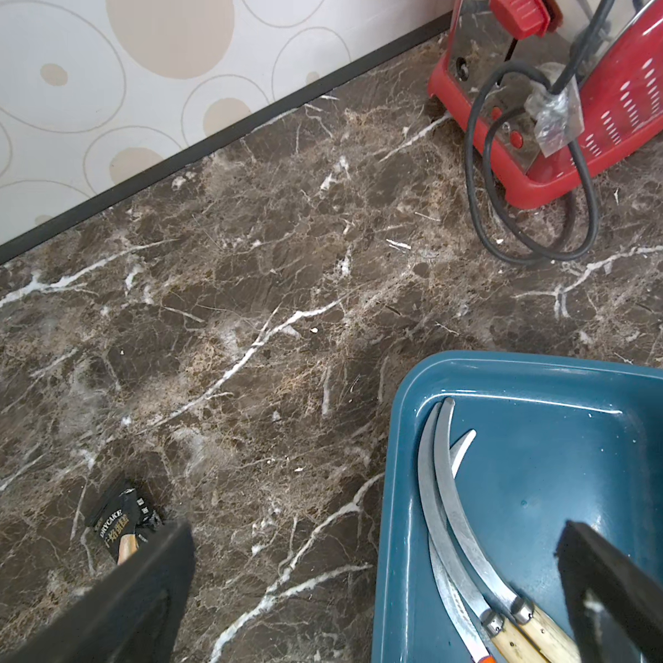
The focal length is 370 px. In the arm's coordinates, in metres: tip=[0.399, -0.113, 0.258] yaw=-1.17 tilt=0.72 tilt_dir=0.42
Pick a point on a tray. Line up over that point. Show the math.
Tray: at (597, 445)
Going straight down, the gripper lands at: (380, 463)
Gap right in the image ≈ 0.196 m
Gap up in the image ≈ 0.015 m
Image right, in the arm's axes = (cos(yaw), sin(yaw)) = (cos(-1.17), sin(-1.17)) = (0.390, -0.921)
Image up, in the arm's axes = (-sin(yaw), cos(yaw)) = (0.921, 0.390)
Move = gap right × image right + gap up × image up = 0.196 × (0.390, -0.921) + 0.015 × (0.921, 0.390) = (0.090, -0.175) m
Goal = tip + move = (0.399, -0.113) + (0.090, -0.175) = (0.489, -0.288) m
Length of the move = √(0.090² + (-0.175)²) = 0.197 m
Lined up already (within 0.02 m)? 0.197 ≥ 0.02, so no
